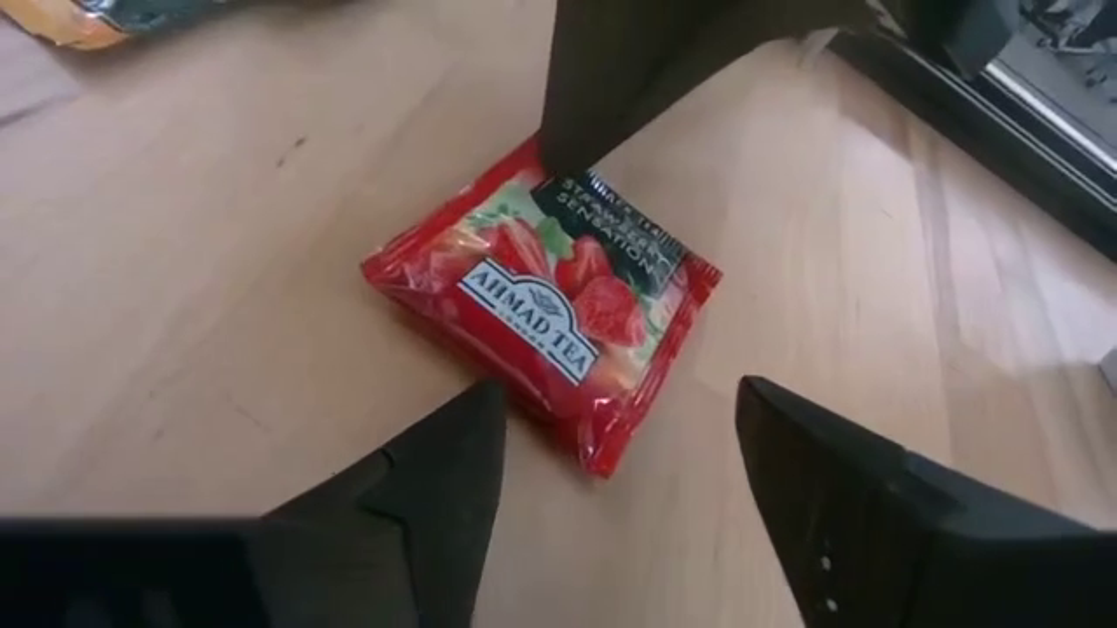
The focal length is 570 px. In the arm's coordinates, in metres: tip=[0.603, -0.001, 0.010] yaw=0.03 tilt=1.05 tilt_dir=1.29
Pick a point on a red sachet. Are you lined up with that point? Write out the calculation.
Red sachet: pixel (536, 269)
Spot straight below the gripper: (591, 422)
Offset right in the image: about -0.014 m
Offset up in the image: about 0.033 m
Image right, in the arm's axes = (cos(yaw), sin(yaw)) = (cos(0.03), sin(0.03)) = (1.000, 0.030)
Image up, in the arm's axes = (-sin(yaw), cos(yaw)) = (-0.030, 1.000)
Move = offset right * image right + offset up * image up = -0.014 * (1.000, 0.030) + 0.033 * (-0.030, 1.000) = (-0.015, 0.033) m
New position = tip + move = (0.603, -0.001) + (-0.015, 0.033) = (0.588, 0.032) m
Distance to move = sqrt((-0.015)^2 + 0.033^2) = 0.036 m
Lined up (within 0.02 m)? 0.036 >= 0.02, so no
